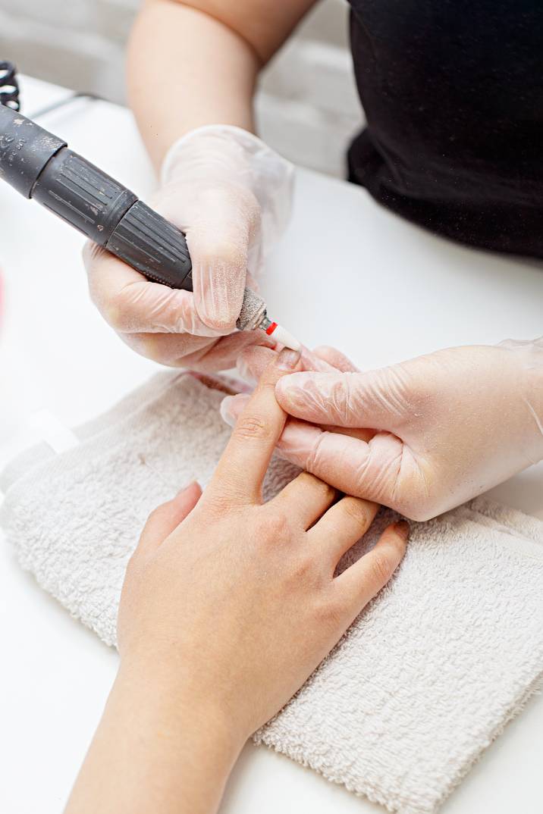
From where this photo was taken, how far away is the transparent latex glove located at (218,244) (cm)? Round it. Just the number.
52
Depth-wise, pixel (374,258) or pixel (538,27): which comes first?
pixel (538,27)
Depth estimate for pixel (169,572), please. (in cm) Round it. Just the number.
48
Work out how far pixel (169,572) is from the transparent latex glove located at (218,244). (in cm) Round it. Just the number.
16
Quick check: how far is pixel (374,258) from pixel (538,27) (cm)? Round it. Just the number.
16
